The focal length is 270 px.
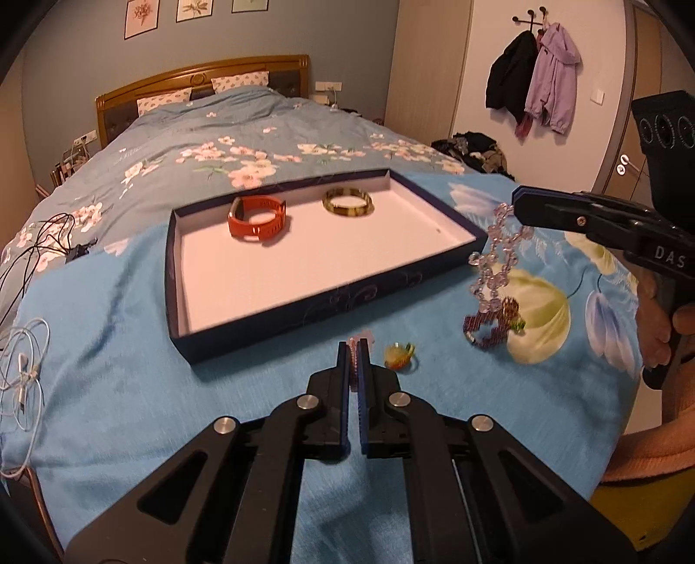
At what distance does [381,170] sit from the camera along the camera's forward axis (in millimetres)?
359

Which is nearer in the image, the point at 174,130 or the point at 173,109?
the point at 174,130

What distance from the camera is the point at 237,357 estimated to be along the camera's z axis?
0.164 m

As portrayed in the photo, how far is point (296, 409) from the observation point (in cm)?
7.4

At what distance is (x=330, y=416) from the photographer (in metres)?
0.075

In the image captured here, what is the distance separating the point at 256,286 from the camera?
0.213 m

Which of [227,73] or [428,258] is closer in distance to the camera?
[428,258]

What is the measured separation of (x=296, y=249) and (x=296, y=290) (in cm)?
5.5

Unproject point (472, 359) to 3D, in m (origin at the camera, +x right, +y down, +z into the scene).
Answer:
(0.091, 0.060, 0.179)

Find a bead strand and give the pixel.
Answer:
(495, 269)

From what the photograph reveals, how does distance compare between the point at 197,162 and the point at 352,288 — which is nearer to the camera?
the point at 352,288

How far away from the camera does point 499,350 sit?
0.611ft

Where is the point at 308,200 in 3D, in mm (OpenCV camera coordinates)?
(-52, -99, 322)

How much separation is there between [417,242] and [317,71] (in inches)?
91.92

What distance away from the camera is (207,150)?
2.020 ft

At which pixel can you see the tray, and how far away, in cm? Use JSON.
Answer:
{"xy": [304, 304], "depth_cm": 17.2}

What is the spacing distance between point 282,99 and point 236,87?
1.235ft

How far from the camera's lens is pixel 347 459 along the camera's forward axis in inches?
4.88

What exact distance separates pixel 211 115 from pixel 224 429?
179.0 cm
